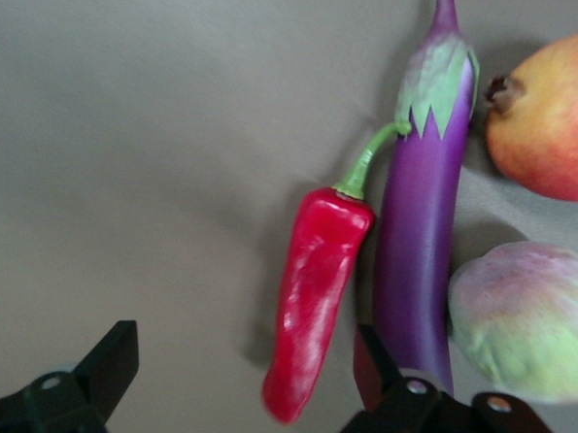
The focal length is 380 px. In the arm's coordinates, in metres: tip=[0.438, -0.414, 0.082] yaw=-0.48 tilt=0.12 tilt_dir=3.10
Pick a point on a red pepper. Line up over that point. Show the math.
Red pepper: at (335, 219)
Going straight down, the gripper lands at: (268, 282)
Gap right in the picture: about 0.041 m
Gap up in the picture: about 0.047 m
Picture right, in the arm's axes = (cos(yaw), sin(yaw)) = (cos(-0.48), sin(-0.48)) = (0.887, -0.462)
Picture up, in the arm's axes = (-sin(yaw), cos(yaw)) = (0.462, 0.887)
Move = gap right * picture right + gap up * picture up = 0.041 * (0.887, -0.462) + 0.047 * (0.462, 0.887) = (0.058, 0.023) m
Goal = tip + move = (0.438, -0.414) + (0.058, 0.023) = (0.496, -0.391) m
Distance to move = sqrt(0.058^2 + 0.023^2) = 0.062 m
Lined up before moving (within 0.02 m)? 0.062 >= 0.02, so no
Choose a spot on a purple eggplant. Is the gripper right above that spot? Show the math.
Purple eggplant: at (438, 87)
Going straight down, the gripper lands at: (268, 282)
Gap right in the picture: about 0.090 m
Gap up in the picture: about 0.113 m
Picture right, in the arm's axes = (cos(yaw), sin(yaw)) = (cos(-0.48), sin(-0.48)) = (0.887, -0.462)
Picture up, in the arm's axes = (-sin(yaw), cos(yaw)) = (0.462, 0.887)
Move = gap right * picture right + gap up * picture up = 0.090 * (0.887, -0.462) + 0.113 * (0.462, 0.887) = (0.132, 0.059) m
Goal = tip + move = (0.438, -0.414) + (0.132, 0.059) = (0.570, -0.355) m
Distance to move = sqrt(0.132^2 + 0.059^2) = 0.145 m
Lined up (within 0.02 m)? 0.145 >= 0.02, so no
